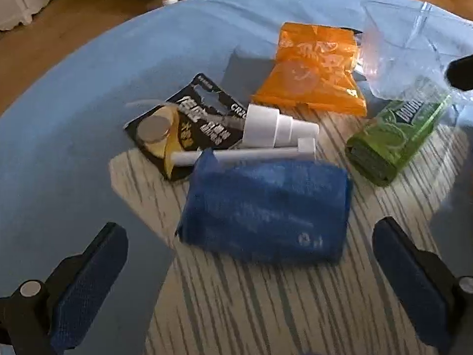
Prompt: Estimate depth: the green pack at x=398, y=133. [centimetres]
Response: 14.0cm.

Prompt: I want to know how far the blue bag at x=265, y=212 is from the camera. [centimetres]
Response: 11.6cm.

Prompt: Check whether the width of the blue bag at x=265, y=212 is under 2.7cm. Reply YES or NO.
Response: NO.

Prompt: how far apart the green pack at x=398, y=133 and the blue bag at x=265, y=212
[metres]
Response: 0.079m.

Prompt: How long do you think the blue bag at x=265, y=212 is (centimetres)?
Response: 6.7cm.

